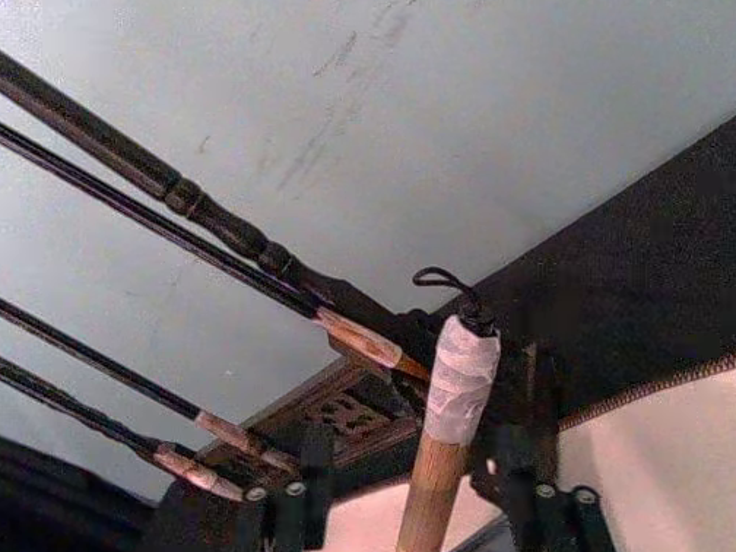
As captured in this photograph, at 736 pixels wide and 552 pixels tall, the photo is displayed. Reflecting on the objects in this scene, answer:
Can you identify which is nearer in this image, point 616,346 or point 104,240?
point 616,346

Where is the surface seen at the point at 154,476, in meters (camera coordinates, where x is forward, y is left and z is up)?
(0.945, 0.345, -0.325)

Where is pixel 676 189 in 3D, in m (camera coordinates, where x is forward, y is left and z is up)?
(0.300, -0.166, 0.047)

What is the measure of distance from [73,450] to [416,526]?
948 mm

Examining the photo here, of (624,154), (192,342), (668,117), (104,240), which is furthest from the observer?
(192,342)

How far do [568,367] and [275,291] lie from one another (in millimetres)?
164

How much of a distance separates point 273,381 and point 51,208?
10.80 inches

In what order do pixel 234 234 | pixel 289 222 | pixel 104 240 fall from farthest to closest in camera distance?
pixel 104 240 > pixel 289 222 > pixel 234 234

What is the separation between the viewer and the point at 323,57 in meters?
0.337

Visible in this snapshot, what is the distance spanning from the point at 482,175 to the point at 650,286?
0.133m

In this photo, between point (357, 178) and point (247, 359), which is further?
point (247, 359)

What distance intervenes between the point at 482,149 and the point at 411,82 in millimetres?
61

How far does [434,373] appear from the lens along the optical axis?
13.7cm

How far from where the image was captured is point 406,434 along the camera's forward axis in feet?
0.957

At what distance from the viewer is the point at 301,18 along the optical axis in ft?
1.055

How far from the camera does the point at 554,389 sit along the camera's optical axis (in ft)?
0.945

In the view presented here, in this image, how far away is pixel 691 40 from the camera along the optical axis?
28.0 cm

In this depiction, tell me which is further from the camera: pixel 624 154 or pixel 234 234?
pixel 624 154

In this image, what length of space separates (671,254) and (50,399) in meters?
0.370

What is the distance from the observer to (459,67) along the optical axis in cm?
32.1

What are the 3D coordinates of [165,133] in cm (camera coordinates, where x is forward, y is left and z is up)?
(40.8, 14.2, 10.1)

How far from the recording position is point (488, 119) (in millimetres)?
339

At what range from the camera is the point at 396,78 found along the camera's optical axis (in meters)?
0.334
